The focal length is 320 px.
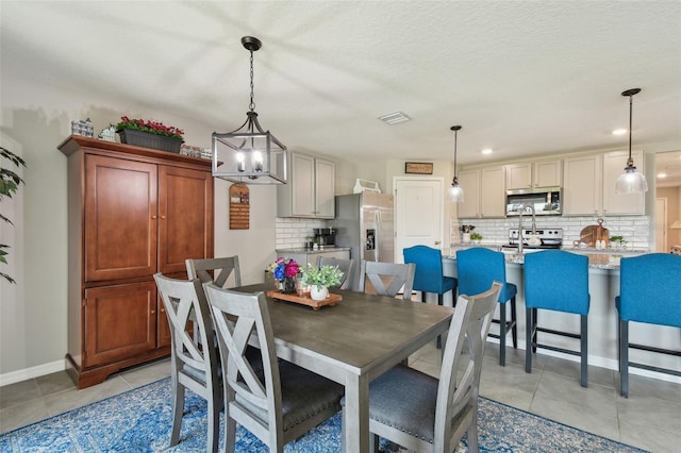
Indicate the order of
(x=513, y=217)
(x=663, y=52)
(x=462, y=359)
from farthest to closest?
(x=513, y=217)
(x=462, y=359)
(x=663, y=52)

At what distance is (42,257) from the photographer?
2592mm

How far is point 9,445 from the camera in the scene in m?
1.76

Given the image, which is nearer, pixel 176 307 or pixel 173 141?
pixel 176 307

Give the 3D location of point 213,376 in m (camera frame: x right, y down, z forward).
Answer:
(-0.62, 0.73, 1.54)

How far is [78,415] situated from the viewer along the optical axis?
2.03m

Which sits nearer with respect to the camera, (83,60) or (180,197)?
(83,60)

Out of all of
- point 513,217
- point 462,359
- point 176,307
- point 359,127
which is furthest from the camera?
point 513,217

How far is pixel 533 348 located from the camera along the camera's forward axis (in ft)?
9.87

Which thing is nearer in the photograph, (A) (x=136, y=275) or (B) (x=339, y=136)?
(A) (x=136, y=275)

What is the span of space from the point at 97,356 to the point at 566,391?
3.51 meters

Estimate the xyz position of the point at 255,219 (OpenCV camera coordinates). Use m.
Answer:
(-1.12, -0.09, 4.20)

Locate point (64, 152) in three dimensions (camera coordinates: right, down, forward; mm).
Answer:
(-2300, -616, 2639)

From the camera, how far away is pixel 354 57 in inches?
87.5

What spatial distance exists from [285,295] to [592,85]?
298 cm

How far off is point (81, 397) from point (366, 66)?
315 cm

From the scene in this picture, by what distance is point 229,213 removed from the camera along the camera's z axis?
12.6 feet

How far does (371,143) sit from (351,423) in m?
3.83

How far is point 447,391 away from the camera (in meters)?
1.13

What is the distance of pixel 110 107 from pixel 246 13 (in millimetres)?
1978

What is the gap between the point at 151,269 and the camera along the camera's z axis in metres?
2.71

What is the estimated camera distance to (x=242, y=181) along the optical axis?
216 cm

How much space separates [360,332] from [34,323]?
283 centimetres
